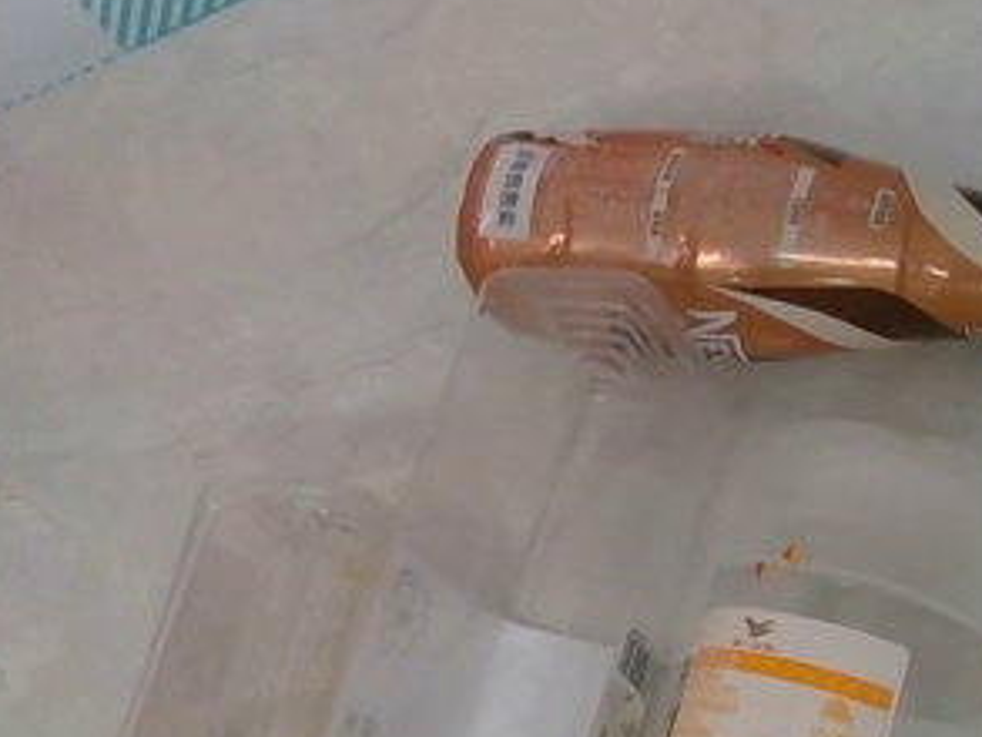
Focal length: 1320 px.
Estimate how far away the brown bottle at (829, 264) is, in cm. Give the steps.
True size ≈ 4.6 cm
Opposite edges: (826, 350), (834, 153)
Size in the image = √((834 − 826)² + (350 − 153)²) = 197 px
Distance = focal length × true size ÷ size in the image = 1320 × 4.6 ÷ 197 = 30.8 cm
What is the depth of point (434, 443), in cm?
39.1
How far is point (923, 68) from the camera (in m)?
0.362
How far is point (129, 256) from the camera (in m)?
0.514
